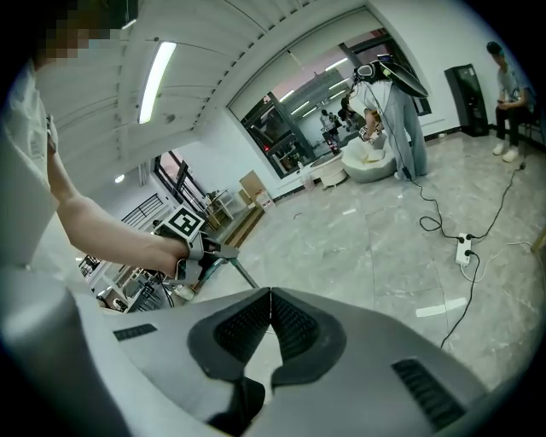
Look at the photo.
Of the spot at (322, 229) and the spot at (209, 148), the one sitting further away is the spot at (209, 148).
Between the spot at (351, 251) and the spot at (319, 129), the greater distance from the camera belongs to the spot at (319, 129).
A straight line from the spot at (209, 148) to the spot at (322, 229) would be 3.37 m long.
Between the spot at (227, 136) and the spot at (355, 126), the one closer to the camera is the spot at (355, 126).
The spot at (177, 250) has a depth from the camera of 0.22 m.
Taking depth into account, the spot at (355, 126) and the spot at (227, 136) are 2.67 m apart.
